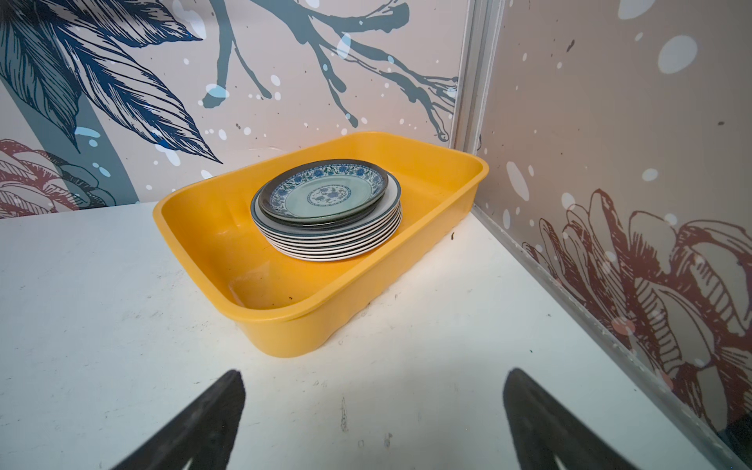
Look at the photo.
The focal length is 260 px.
Gripper pointing at the teal patterned plate at 325,195 with under 1in of offset from its axis?
[A] Yes
[B] No

B

With respect to the gripper, is the bin at 285,325 located on the left or on the right?
[A] right
[B] left

B

Depth to the bin at 285,325, please.
[A] 6.8in
[B] 13.8in
[C] 19.6in
[D] 9.7in

A

Ignoring left-right and up-down, how far ahead of the fingers along the approach axis is the teal patterned plate at 325,195?
[A] 5.4in
[B] 9.8in

B

